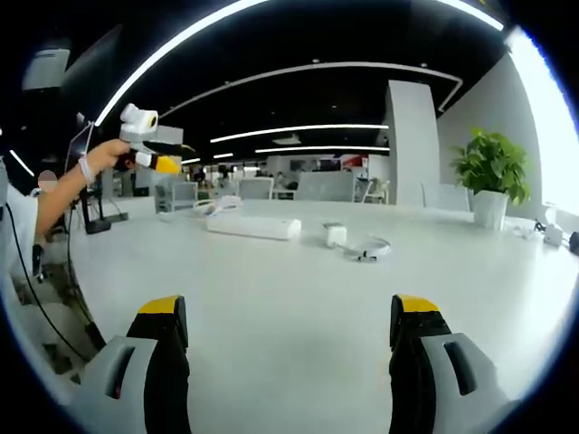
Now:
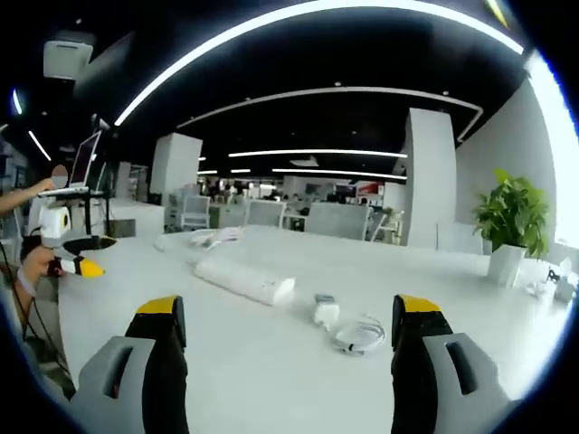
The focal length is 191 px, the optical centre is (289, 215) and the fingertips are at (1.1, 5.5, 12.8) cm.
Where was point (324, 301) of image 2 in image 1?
[333, 225]
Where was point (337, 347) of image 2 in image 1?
[352, 257]
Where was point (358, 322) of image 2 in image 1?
[366, 239]
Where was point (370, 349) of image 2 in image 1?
[382, 254]
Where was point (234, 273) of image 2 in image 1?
[247, 220]
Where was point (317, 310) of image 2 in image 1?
[329, 233]
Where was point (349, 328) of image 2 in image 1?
[360, 243]
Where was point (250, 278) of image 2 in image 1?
[260, 223]
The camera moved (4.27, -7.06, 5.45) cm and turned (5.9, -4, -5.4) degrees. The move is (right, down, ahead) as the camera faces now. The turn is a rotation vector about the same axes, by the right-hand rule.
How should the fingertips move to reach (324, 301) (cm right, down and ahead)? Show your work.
In image 1: (333, 225)
Lens distortion: too large to triangulate
Estimated depth ≈ 25.7 cm
Right of the camera ≈ 5.1 cm
Down from the camera ≈ 12.6 cm
Offset = (right, down, depth) - fingertips = (5.1, 12.6, 25.7) - (1.1, 5.5, 12.8) = (4.0, 7.1, 12.9) cm
Between the fingers? no
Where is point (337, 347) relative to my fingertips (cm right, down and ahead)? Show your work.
In image 1: (352, 257)
Lens distortion: too large to triangulate
Estimated depth ≈ 20.3 cm
Right of the camera ≈ 6.4 cm
Down from the camera ≈ 17.5 cm
Offset = (right, down, depth) - fingertips = (6.4, 17.5, 20.3) - (1.1, 5.5, 12.8) = (5.3, 12.0, 7.5) cm
Between the fingers? no
